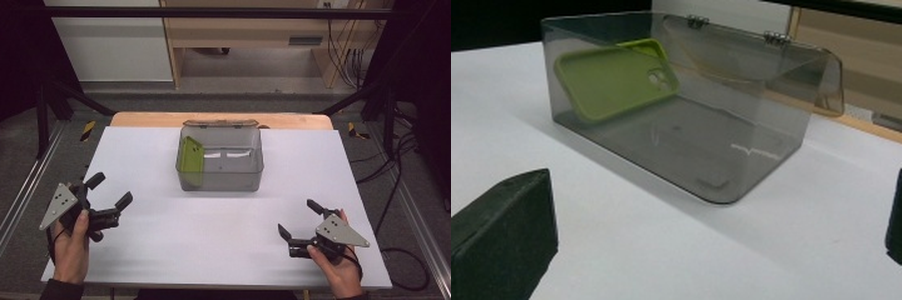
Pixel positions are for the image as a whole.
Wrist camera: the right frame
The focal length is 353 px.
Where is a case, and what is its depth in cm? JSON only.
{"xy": [615, 78], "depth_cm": 28.2}
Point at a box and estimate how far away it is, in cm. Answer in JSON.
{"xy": [737, 166], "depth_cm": 25.4}
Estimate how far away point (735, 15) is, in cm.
155.9
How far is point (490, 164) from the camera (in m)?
0.288
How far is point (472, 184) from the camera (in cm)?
26.5
